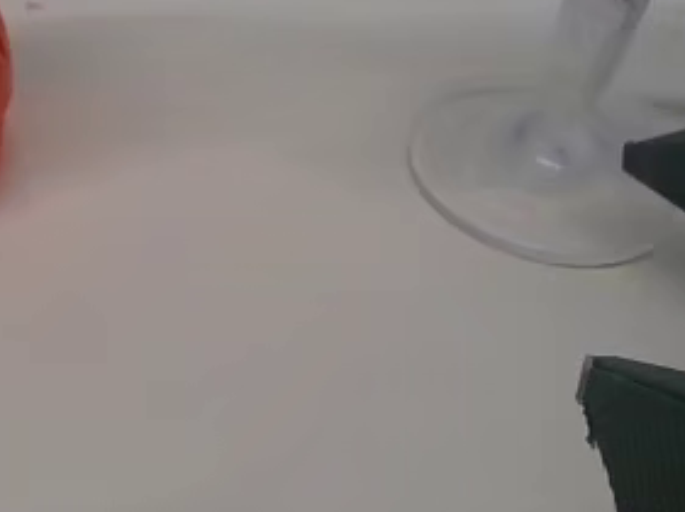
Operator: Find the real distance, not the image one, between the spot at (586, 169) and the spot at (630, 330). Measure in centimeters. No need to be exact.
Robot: roughly 6 centimeters
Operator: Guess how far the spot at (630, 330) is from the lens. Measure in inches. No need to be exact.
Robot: roughly 9 inches
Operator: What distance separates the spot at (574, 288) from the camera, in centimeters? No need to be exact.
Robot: roughly 23 centimeters
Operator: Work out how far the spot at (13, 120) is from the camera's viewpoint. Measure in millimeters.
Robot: roughly 233 millimeters
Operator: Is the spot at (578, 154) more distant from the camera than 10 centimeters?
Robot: yes
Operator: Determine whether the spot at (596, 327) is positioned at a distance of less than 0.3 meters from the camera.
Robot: yes
